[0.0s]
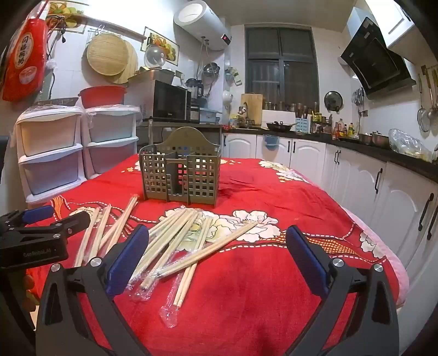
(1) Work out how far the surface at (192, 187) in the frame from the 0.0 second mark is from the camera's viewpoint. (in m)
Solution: around 0.35 meters
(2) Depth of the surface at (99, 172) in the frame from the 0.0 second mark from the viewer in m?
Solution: around 0.71 meters
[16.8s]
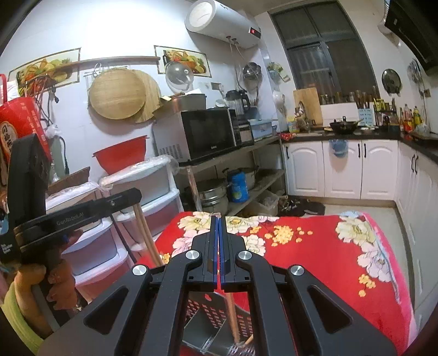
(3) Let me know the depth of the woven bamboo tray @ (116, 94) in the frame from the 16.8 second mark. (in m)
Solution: around 0.78 meters
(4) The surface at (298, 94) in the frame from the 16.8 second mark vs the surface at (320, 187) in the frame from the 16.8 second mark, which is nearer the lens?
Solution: the surface at (320, 187) in the frame from the 16.8 second mark
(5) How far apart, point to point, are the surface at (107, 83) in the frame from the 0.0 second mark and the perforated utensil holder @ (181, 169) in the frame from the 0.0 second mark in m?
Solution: around 1.06 meters
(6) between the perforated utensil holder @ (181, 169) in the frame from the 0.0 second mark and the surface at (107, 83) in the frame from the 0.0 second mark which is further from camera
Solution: the surface at (107, 83) in the frame from the 0.0 second mark
